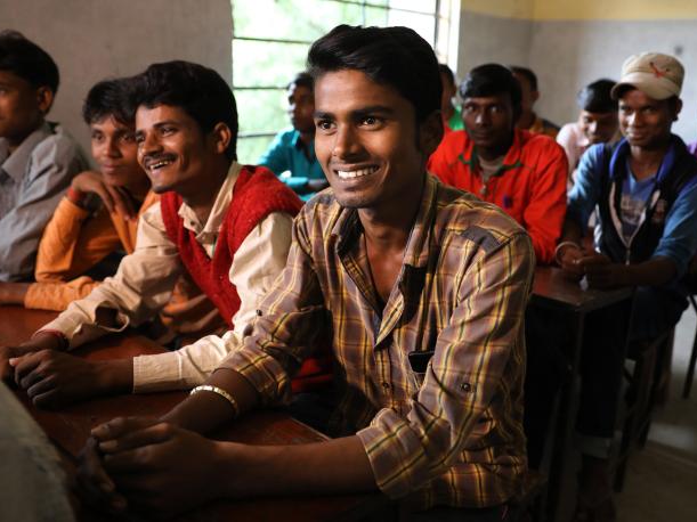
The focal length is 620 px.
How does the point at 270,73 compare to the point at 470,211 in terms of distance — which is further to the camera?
the point at 270,73

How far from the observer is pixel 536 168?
2.55 meters

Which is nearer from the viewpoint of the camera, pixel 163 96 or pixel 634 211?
pixel 163 96

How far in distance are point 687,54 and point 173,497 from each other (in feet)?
17.7

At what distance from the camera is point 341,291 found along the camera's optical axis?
131cm

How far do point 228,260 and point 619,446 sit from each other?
1.88m

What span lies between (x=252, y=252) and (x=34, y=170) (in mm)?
1219

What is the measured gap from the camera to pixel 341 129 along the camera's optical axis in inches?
46.3

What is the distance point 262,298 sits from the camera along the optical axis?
139cm

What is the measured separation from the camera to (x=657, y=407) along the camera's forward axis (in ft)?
10.1

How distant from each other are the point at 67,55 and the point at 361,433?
2937 mm

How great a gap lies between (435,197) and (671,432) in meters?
2.27

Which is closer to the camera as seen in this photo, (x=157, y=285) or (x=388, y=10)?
(x=157, y=285)

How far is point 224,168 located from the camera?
5.52ft

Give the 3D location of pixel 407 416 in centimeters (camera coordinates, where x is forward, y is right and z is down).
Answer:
(101, 10, 25)

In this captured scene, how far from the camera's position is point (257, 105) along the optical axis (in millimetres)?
4467

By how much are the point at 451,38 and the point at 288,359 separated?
15.7ft

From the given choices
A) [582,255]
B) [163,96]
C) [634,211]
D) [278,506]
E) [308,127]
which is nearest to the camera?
[278,506]

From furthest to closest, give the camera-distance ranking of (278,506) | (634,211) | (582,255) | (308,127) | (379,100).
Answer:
(308,127), (634,211), (582,255), (379,100), (278,506)

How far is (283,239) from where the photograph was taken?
1490 mm

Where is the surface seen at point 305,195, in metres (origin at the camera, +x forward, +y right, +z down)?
(3.58, -0.25, -0.38)

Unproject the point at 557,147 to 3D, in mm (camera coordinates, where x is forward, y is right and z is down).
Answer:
(2594, 874, -475)

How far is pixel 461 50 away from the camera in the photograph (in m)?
5.45
